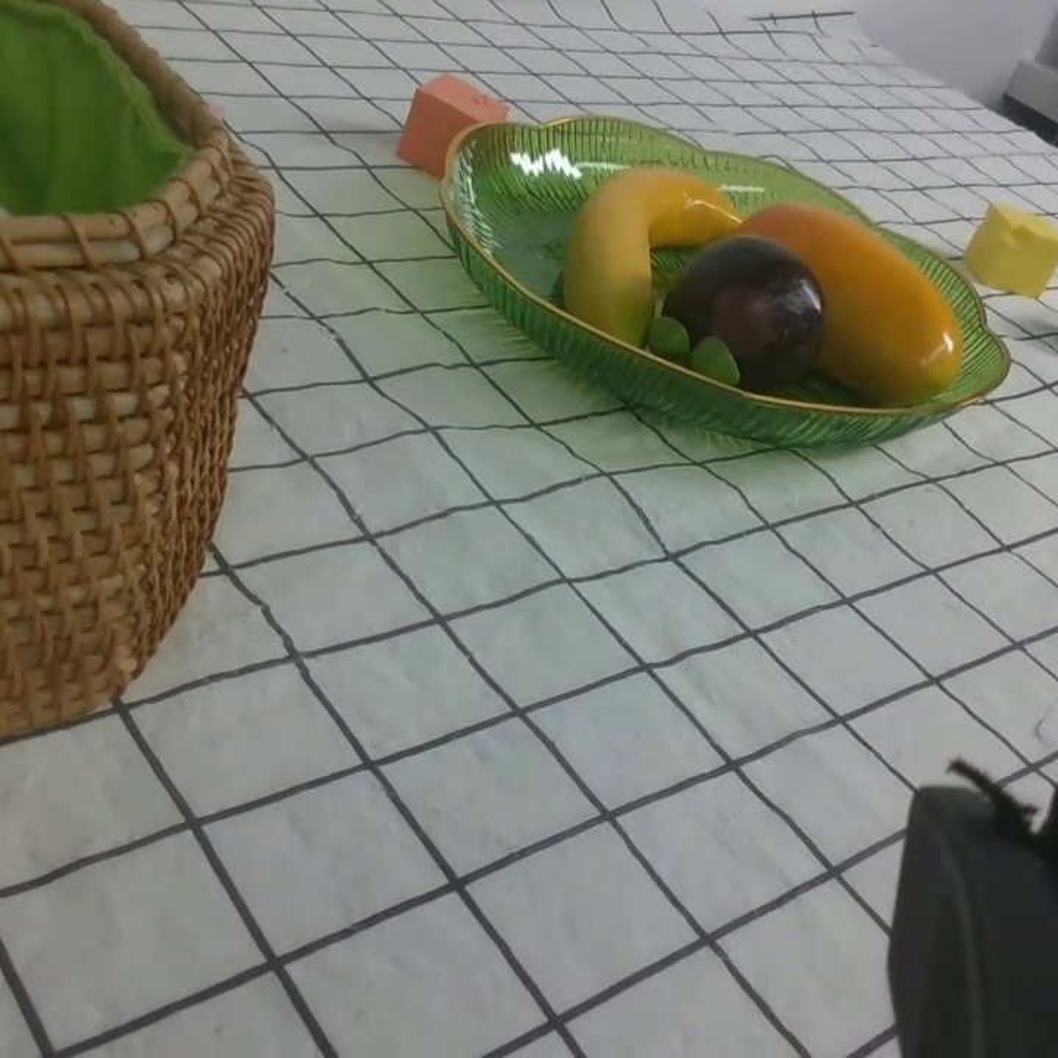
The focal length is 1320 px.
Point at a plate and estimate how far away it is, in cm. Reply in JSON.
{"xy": [523, 174], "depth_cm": 60.5}
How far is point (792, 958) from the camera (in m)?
0.321
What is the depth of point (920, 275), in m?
0.551
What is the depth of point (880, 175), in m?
0.824
